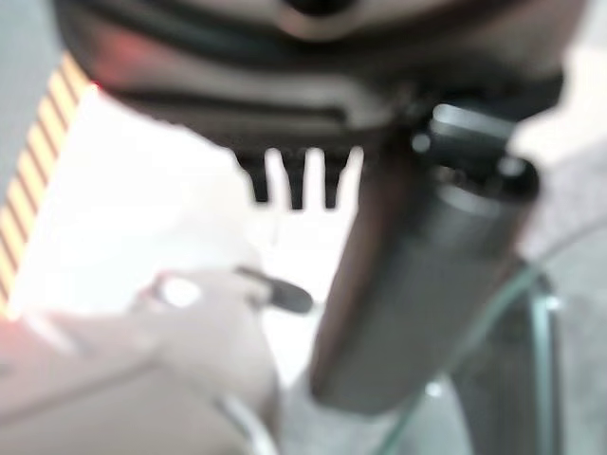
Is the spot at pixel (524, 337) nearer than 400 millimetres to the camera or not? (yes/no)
yes
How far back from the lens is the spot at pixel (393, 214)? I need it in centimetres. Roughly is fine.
6 centimetres
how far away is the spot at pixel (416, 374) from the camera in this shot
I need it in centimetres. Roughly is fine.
9 centimetres
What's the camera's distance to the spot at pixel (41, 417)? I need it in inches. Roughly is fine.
4 inches
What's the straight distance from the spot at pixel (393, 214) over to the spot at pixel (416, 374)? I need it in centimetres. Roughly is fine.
6 centimetres
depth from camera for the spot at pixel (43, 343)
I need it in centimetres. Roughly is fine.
16 centimetres
